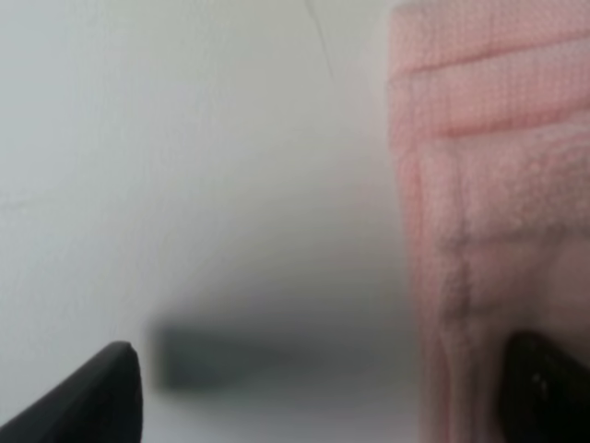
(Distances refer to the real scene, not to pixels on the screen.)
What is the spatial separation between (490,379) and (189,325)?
65mm

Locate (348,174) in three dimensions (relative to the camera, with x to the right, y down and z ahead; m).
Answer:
(0.009, -0.010, 0.106)

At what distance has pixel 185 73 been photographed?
10.3cm

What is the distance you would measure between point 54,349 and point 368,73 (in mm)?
89

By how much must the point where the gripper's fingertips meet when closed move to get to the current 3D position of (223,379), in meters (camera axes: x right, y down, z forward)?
(-0.020, 0.004, 0.002)

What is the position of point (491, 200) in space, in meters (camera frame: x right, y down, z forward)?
(0.035, -0.005, 0.104)

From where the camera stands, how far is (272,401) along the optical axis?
125mm

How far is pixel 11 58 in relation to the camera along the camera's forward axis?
4.05 inches

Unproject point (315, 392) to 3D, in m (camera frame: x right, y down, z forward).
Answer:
(0.003, 0.037, 0.123)

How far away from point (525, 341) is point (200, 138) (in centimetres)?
7.6

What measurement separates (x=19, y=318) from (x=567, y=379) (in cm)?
11.0

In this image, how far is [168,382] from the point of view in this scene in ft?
0.415

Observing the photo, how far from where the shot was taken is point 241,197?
109mm

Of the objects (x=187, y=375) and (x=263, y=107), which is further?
(x=187, y=375)

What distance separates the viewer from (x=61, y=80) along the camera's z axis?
0.104 meters

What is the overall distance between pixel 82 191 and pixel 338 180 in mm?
51

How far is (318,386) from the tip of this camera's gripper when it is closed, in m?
0.005

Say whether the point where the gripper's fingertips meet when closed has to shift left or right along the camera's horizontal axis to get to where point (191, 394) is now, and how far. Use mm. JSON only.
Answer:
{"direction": "left", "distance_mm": 28}

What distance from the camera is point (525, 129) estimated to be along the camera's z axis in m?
0.102

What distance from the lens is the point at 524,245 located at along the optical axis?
109 mm

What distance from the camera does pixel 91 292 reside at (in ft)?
0.388

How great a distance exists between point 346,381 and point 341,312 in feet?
0.055
